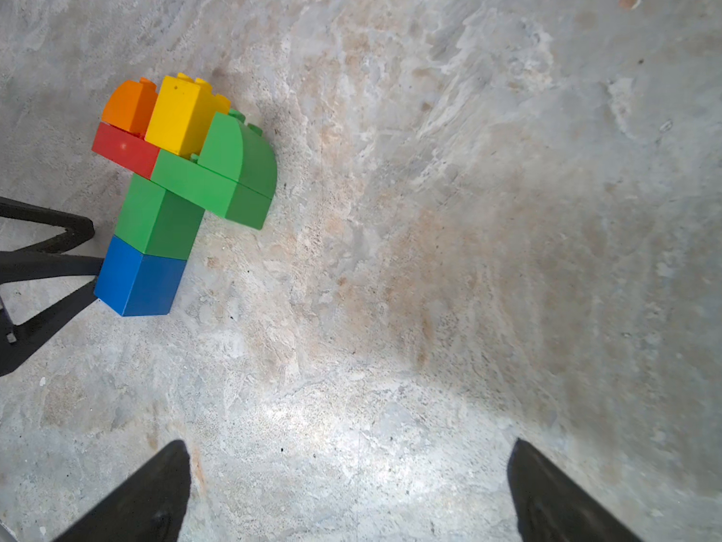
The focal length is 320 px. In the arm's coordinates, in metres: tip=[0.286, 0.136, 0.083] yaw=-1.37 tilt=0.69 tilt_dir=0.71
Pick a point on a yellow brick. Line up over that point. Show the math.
Yellow brick: pixel (186, 104)
Going straight down, the gripper lands at: (401, 396)
Error right in the picture ~ -0.112 m
Error up in the picture ~ 0.148 m
Picture right, in the arm's axes = (cos(yaw), sin(yaw)) = (cos(-1.37), sin(-1.37)) = (0.199, -0.980)
Picture up, in the arm's axes = (-sin(yaw), cos(yaw)) = (0.980, 0.199)
Move = error right * picture right + error up * picture up = -0.112 * (0.199, -0.980) + 0.148 * (0.980, 0.199) = (0.123, 0.139) m
New position = tip + move = (0.286, 0.136) + (0.123, 0.139) = (0.409, 0.275) m
Length of the move = sqrt(0.123**2 + 0.139**2) = 0.186 m
Lined up to begin with (within 0.02 m)? 0.186 >= 0.02, so no
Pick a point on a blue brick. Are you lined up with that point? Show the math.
Blue brick: pixel (137, 279)
Going straight down, the gripper lands at: (401, 396)
Error right in the picture ~ -0.159 m
Error up in the picture ~ 0.058 m
Picture right, in the arm's axes = (cos(yaw), sin(yaw)) = (cos(-1.37), sin(-1.37)) = (0.199, -0.980)
Picture up, in the arm's axes = (-sin(yaw), cos(yaw)) = (0.980, 0.199)
Move = error right * picture right + error up * picture up = -0.159 * (0.199, -0.980) + 0.058 * (0.980, 0.199) = (0.025, 0.167) m
New position = tip + move = (0.286, 0.136) + (0.025, 0.167) = (0.311, 0.303) m
Length of the move = sqrt(0.025**2 + 0.167**2) = 0.169 m
Lined up (within 0.02 m)? 0.169 >= 0.02, so no
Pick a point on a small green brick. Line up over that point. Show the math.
Small green brick: pixel (160, 221)
Going straight down, the gripper lands at: (401, 396)
Error right in the picture ~ -0.141 m
Error up in the picture ~ 0.090 m
Picture right, in the arm's axes = (cos(yaw), sin(yaw)) = (cos(-1.37), sin(-1.37)) = (0.199, -0.980)
Picture up, in the arm's axes = (-sin(yaw), cos(yaw)) = (0.980, 0.199)
Move = error right * picture right + error up * picture up = -0.141 * (0.199, -0.980) + 0.090 * (0.980, 0.199) = (0.060, 0.156) m
New position = tip + move = (0.286, 0.136) + (0.060, 0.156) = (0.346, 0.292) m
Length of the move = sqrt(0.060**2 + 0.156**2) = 0.167 m
Lined up to begin with (within 0.02 m)? 0.167 >= 0.02, so no
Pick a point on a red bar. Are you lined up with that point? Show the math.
Red bar: pixel (124, 149)
Going straight down, the gripper lands at: (401, 396)
Error right in the picture ~ -0.166 m
Error up in the picture ~ 0.135 m
Picture right, in the arm's axes = (cos(yaw), sin(yaw)) = (cos(-1.37), sin(-1.37)) = (0.199, -0.980)
Picture up, in the arm's axes = (-sin(yaw), cos(yaw)) = (0.980, 0.199)
Move = error right * picture right + error up * picture up = -0.166 * (0.199, -0.980) + 0.135 * (0.980, 0.199) = (0.099, 0.190) m
New position = tip + move = (0.286, 0.136) + (0.099, 0.190) = (0.385, 0.326) m
Length of the move = sqrt(0.099**2 + 0.190**2) = 0.214 m
Lined up (within 0.02 m)? 0.214 >= 0.02, so no
